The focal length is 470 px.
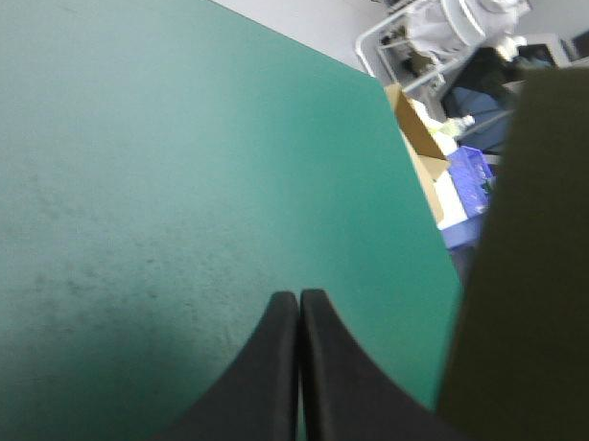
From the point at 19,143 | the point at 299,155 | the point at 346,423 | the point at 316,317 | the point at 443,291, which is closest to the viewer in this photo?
the point at 346,423

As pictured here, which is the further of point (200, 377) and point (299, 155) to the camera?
point (299, 155)

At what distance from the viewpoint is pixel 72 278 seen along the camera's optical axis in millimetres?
322

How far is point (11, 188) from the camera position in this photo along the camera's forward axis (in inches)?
12.34

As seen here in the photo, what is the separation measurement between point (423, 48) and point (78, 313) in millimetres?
2225

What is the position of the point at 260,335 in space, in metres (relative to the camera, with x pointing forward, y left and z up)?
(0.094, 0.007, -0.023)

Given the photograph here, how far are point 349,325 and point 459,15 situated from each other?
6.109ft

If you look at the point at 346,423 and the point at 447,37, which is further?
the point at 447,37

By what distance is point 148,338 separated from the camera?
0.35 metres

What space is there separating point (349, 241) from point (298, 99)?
21.1 centimetres

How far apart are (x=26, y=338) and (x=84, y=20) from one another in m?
0.28

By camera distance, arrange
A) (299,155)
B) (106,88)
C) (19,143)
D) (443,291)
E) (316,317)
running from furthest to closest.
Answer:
(443,291) → (299,155) → (106,88) → (19,143) → (316,317)

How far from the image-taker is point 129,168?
1.283 ft

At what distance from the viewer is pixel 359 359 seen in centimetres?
8.5

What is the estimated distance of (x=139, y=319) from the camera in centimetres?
34.7

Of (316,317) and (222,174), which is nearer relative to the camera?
(316,317)

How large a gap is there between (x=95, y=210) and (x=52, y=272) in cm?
5.9

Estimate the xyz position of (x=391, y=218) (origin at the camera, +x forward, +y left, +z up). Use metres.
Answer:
(0.732, -0.150, 0.004)

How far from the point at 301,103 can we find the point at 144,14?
246 mm

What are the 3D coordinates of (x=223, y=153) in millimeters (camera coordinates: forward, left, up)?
(487, 74, 69)

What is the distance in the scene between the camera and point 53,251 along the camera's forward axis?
318mm

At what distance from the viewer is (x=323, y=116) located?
693 mm

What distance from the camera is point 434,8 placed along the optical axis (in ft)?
6.87
